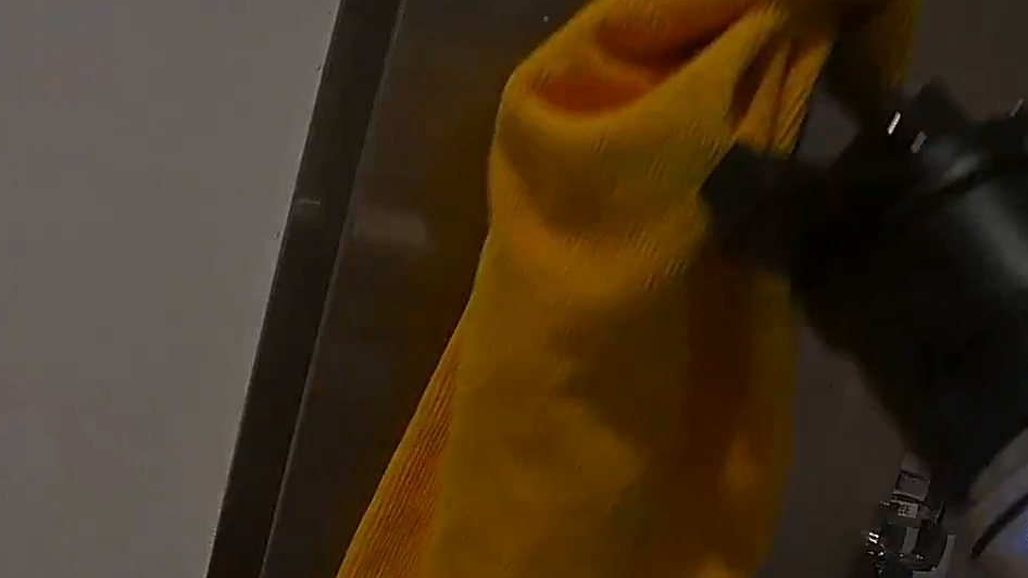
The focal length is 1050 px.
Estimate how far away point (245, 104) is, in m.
0.384
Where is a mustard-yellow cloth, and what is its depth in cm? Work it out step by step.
Position in the image: (567, 519)
Endpoints: (474, 284), (791, 399)
Size in pixels = √((791 - 474)² + (399 - 284)²) = 337 px
Real size ≈ 9.8 cm
Depth = focal length × real size / size in pixels = 1050 × 9.8 / 337 = 30.5 cm
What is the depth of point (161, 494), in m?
0.407
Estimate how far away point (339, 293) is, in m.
0.362
